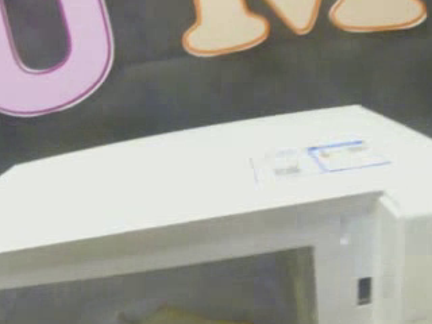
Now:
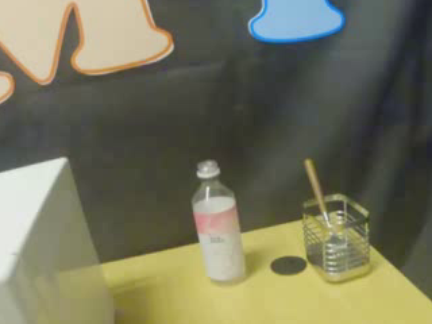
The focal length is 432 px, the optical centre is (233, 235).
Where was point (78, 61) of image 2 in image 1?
[338, 15]
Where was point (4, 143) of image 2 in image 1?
[238, 94]
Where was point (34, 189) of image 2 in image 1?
[382, 124]
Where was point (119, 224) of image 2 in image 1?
hidden
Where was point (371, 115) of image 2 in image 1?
out of view
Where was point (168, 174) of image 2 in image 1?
hidden
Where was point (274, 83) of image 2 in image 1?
out of view
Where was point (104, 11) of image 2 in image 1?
out of view
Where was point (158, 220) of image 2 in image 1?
hidden
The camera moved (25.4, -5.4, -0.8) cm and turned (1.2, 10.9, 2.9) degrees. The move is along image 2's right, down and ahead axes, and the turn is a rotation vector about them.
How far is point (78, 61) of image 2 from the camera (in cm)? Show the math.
Match in image 1: (338, 15)
Lens distortion: too large to triangulate
Depth by eye ~ 55.1 cm
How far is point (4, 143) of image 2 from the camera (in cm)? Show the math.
Match in image 1: (238, 94)
Lens distortion: too large to triangulate
Depth by eye ~ 58.6 cm
